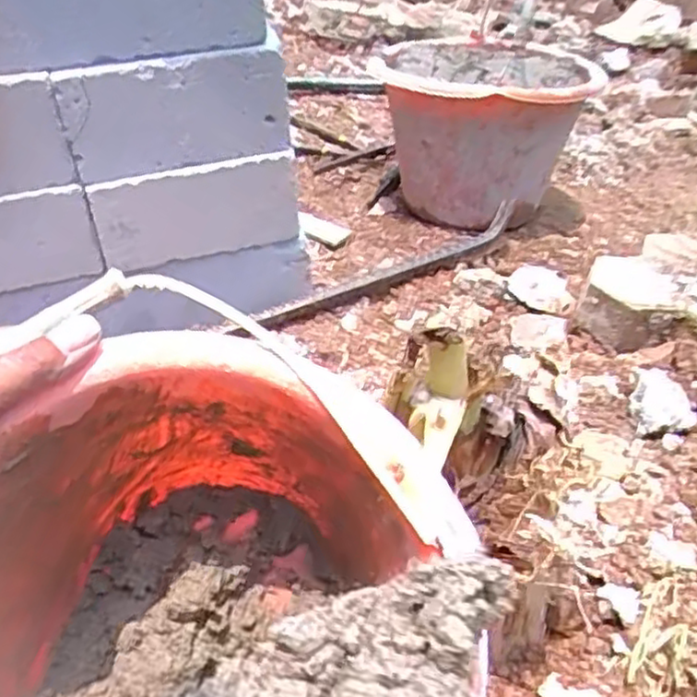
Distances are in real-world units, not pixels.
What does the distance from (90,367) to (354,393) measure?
0.419 ft

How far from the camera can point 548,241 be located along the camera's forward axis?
37.86 inches

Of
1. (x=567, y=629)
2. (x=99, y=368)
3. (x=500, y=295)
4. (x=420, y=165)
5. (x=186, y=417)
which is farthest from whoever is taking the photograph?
(x=420, y=165)

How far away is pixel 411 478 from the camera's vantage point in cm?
34.7

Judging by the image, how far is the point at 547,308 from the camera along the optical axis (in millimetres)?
812

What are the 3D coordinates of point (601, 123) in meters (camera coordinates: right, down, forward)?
(0.635, -0.566, 1.835)

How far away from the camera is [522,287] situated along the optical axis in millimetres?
847

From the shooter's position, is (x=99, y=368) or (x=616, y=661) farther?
(x=616, y=661)

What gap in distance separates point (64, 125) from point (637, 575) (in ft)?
1.936

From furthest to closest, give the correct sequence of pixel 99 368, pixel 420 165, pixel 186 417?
1. pixel 420 165
2. pixel 186 417
3. pixel 99 368

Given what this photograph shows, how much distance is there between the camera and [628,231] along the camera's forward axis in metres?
1.087

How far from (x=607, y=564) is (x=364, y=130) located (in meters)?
0.886

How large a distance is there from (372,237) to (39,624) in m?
0.657

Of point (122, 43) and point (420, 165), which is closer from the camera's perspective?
point (122, 43)

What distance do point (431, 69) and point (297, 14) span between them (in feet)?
2.862

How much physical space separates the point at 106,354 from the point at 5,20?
15.82 inches

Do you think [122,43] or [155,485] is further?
[122,43]

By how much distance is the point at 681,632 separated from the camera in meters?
0.541

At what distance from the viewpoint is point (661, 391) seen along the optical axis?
66.1cm

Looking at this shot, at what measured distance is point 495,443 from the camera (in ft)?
1.460

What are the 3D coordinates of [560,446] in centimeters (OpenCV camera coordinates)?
(13.2, 6.1, 45.7)

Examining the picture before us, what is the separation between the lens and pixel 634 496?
586mm

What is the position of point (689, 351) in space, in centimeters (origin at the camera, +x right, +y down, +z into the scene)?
(35.7, 0.3, 76.6)
